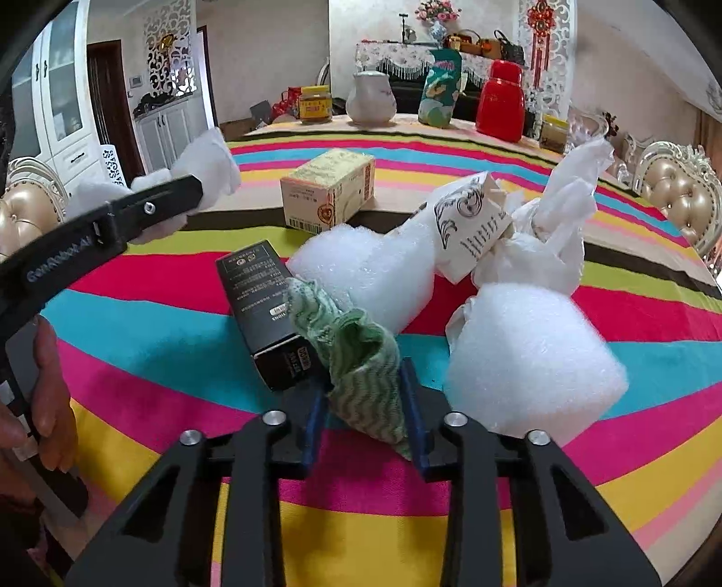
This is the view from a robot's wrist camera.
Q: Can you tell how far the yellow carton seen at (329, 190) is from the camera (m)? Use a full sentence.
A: The camera is separated from the yellow carton seen at (329, 190) by 0.211 m.
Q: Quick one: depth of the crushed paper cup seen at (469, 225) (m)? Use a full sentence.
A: The crushed paper cup seen at (469, 225) appears at a camera distance of 0.138 m.
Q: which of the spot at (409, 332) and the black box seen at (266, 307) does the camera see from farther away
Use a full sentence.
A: Between the spot at (409, 332) and the black box seen at (266, 307), the more distant from the lens is the spot at (409, 332).
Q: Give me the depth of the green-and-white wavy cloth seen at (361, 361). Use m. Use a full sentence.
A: The depth of the green-and-white wavy cloth seen at (361, 361) is 0.108 m.
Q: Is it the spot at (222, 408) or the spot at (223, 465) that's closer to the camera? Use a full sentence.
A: The spot at (222, 408) and the spot at (223, 465) differ in depth, and the closer of them is the spot at (223, 465).
